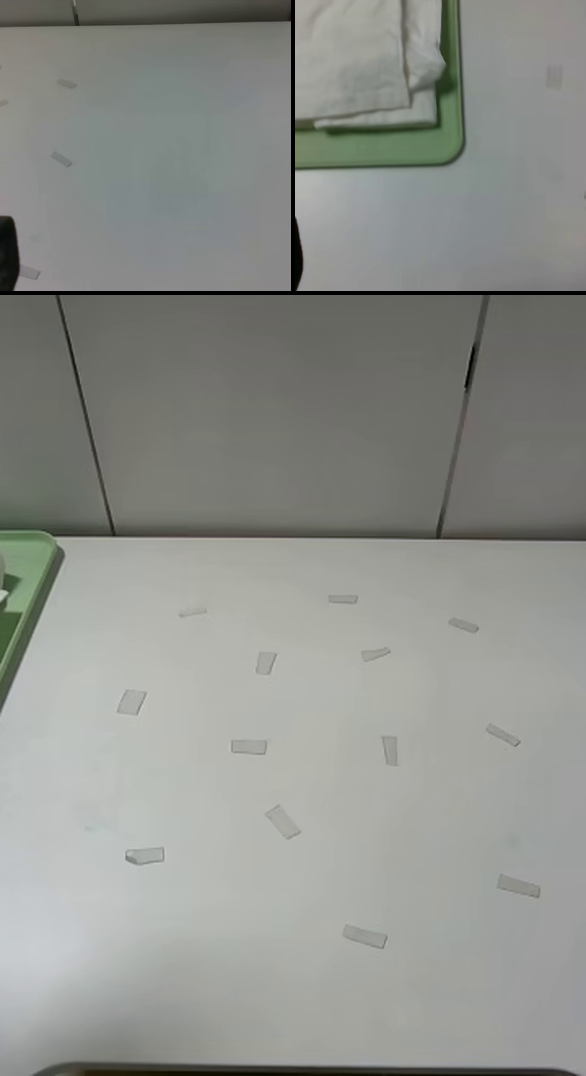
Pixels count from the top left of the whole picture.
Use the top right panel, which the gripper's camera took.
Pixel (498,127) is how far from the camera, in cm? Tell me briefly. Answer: Around 43.4 cm.
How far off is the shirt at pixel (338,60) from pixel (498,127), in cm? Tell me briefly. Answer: It comes to 20.4 cm.
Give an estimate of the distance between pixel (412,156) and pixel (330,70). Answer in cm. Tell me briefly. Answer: approx 14.1 cm
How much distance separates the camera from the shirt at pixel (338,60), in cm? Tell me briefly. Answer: Close to 43.6 cm.
